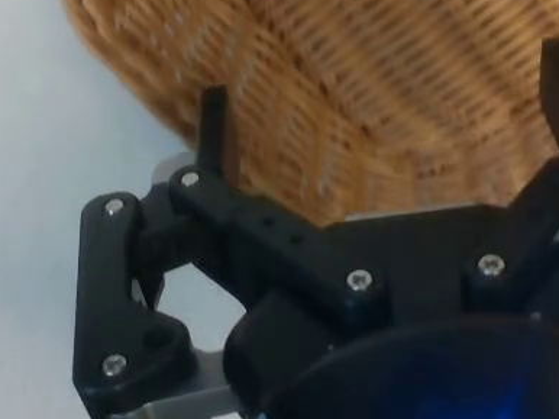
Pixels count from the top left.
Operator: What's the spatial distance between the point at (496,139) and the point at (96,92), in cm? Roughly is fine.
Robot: Approximately 16 centimetres
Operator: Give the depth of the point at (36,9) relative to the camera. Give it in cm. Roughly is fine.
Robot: Approximately 34 centimetres
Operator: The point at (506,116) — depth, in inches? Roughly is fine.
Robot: Approximately 13 inches
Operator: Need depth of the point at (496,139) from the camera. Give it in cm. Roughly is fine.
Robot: Approximately 33 centimetres
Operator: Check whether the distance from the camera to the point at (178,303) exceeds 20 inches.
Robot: Nope
